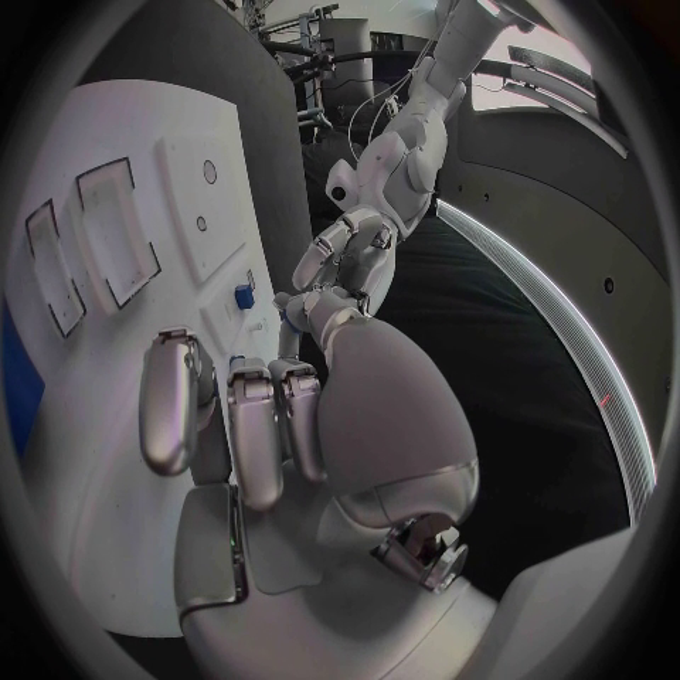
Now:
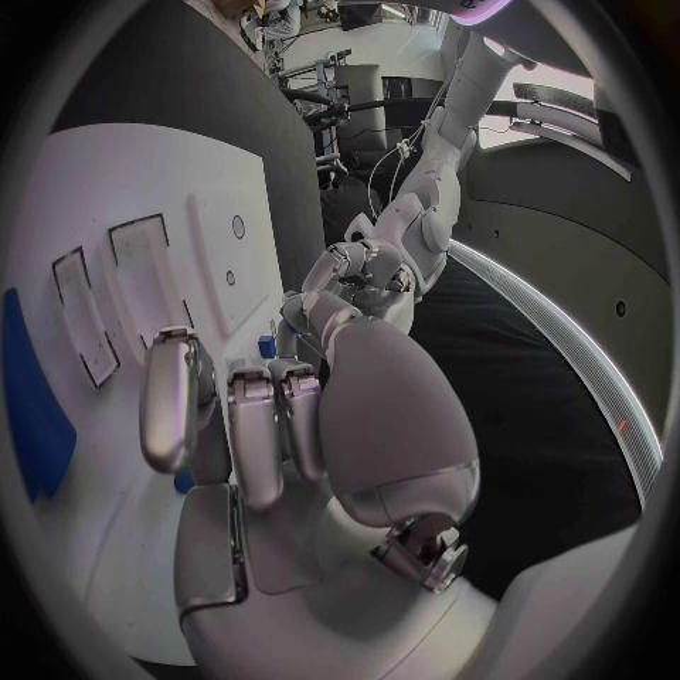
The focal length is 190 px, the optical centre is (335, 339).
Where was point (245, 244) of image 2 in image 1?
[218, 189]
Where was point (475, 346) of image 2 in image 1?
[460, 306]
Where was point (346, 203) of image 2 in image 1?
[329, 157]
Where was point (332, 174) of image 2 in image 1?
[315, 130]
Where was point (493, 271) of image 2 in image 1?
[480, 234]
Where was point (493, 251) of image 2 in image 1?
[481, 214]
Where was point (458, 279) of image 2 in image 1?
[444, 240]
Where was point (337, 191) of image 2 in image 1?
[321, 146]
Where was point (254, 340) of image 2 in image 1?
[229, 289]
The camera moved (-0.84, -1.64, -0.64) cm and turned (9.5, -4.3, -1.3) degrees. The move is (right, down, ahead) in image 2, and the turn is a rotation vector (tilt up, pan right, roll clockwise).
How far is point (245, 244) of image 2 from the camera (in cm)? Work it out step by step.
In image 1: (218, 189)
Lens distortion: too large to triangulate
Depth ≈ 19.7 cm
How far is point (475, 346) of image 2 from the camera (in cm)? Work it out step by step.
In image 1: (460, 306)
Lens distortion: too large to triangulate
Depth ≈ 104.8 cm
